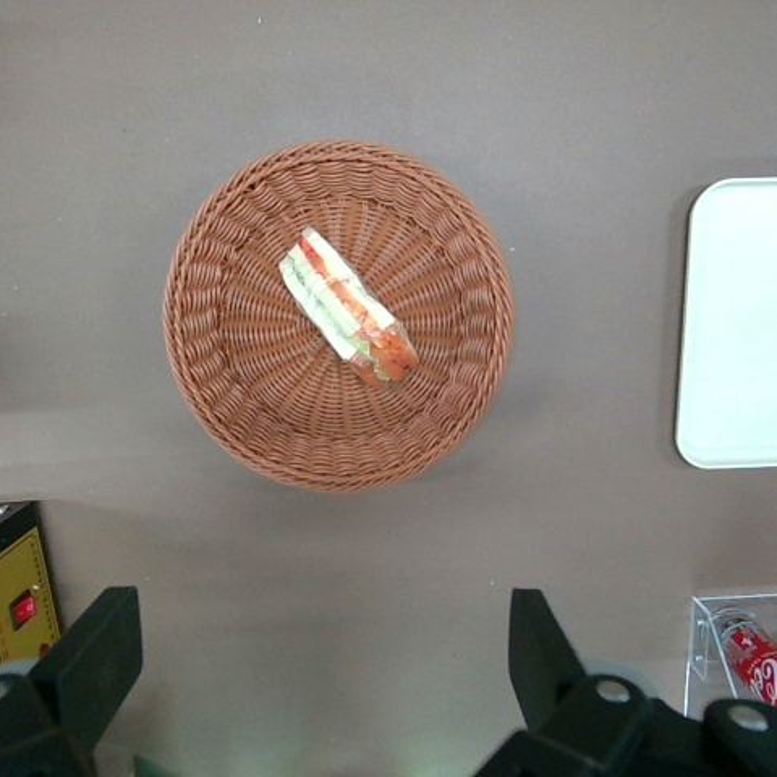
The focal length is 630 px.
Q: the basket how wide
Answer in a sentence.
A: I'd say 28.9 centimeters.
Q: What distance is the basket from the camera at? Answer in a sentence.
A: It's 57.4 centimeters away.
